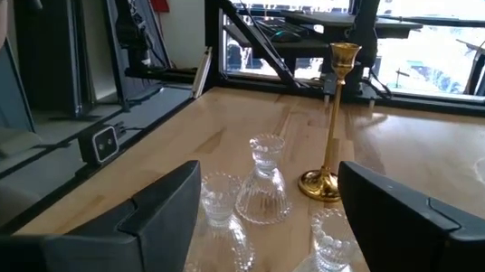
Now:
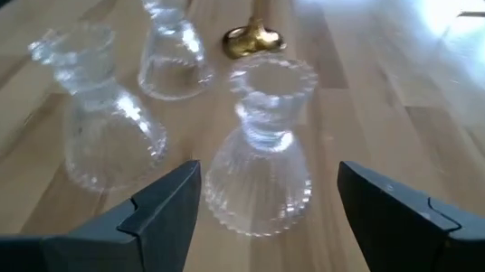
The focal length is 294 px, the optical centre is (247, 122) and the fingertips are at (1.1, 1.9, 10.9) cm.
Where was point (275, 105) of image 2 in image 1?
[339, 246]
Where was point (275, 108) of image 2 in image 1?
[339, 248]
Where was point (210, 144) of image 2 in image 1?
[285, 265]
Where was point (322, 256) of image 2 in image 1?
out of view
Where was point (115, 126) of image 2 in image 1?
[223, 239]
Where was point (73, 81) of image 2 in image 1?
[211, 208]
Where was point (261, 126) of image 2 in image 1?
[328, 258]
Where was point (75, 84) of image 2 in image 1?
[212, 209]
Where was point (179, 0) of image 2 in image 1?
[276, 156]
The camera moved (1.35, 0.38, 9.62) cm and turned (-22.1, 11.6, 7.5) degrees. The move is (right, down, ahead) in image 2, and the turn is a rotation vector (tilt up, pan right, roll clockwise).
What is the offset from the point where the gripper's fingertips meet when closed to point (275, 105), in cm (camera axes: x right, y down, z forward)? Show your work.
Same point in image 1: (339, 246)
Lens distortion: small, but the shift is too small to rely on once the turn is undone
Depth ≈ 12.0 cm
Right of the camera = (x - centre x) × depth / focal length = (275 - 247) × 12.0 / 294 = 1.1 cm
Down from the camera = (y - centre y) × depth / focal length = (105 - 122) × 12.0 / 294 = -0.7 cm
Offset = (right, down, depth) - fingertips = (1.1, -0.7, 12.0) - (1.1, 1.9, 10.9) = (0.0, -2.6, 1.1) cm
If I closed now, would that point be between the fingertips? no
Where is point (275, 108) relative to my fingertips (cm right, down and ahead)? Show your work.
Same point in image 1: (339, 248)
Lens distortion: small, but the shift is too small to rely on once the turn is undone
Depth ≈ 12.2 cm
Right of the camera = (x - centre x) × depth / focal length = (275 - 247) × 12.2 / 294 = 1.2 cm
Down from the camera = (y - centre y) × depth / focal length = (108 - 122) × 12.2 / 294 = -0.6 cm
Offset = (right, down, depth) - fingertips = (1.2, -0.6, 12.2) - (1.1, 1.9, 10.9) = (0.1, -2.5, 1.3) cm
If I closed now, would that point be between the fingertips? no
